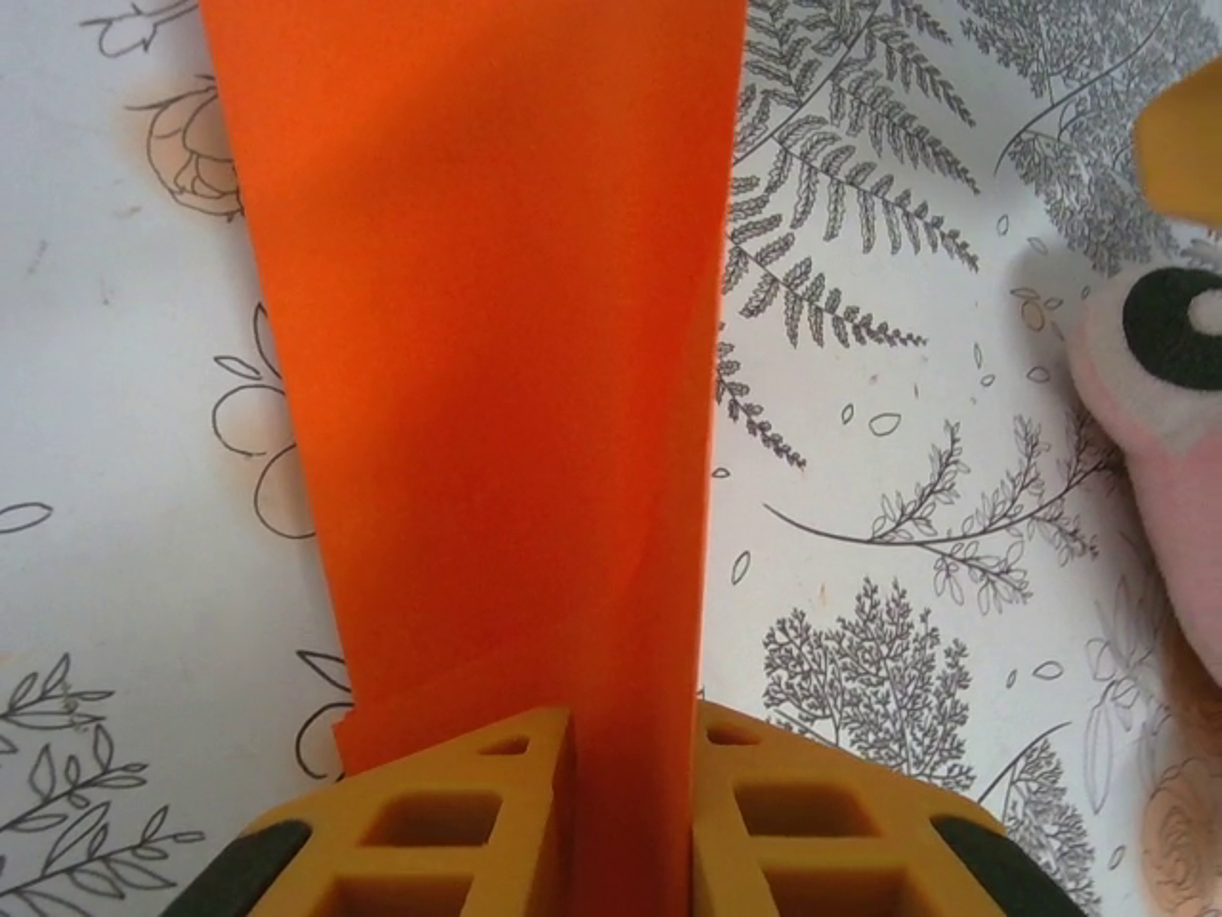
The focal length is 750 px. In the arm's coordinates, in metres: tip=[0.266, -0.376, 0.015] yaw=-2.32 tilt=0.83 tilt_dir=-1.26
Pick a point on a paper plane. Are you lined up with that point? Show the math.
Paper plane: at (478, 344)
Going straight down, the gripper lands at: (618, 739)
Error right in the image: about -0.019 m
Error up in the image: about 0.049 m
Image right, in the arm's axes = (cos(yaw), sin(yaw)) = (cos(-2.32), sin(-2.32)) = (-0.681, -0.732)
Image up, in the arm's axes = (-sin(yaw), cos(yaw)) = (0.732, -0.681)
Move = error right * image right + error up * image up = -0.019 * (-0.681, -0.732) + 0.049 * (0.732, -0.681) = (0.049, -0.019) m
Target = tip + move = (0.266, -0.376) + (0.049, -0.019) = (0.315, -0.395) m
Distance to move = sqrt(0.049^2 + (-0.019)^2) = 0.053 m
Lined up (within 0.02 m)? 0.053 >= 0.02, so no
